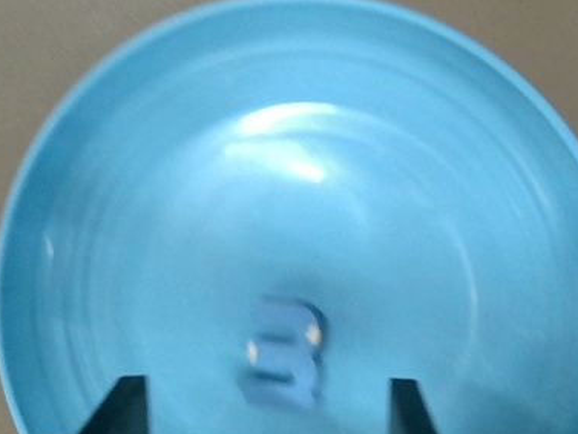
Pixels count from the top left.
Relative to the camera, where is the small blue letter? Axes are x right, y down, z forward; units are centimeters.
(-0.6, 5.1, 19.6)

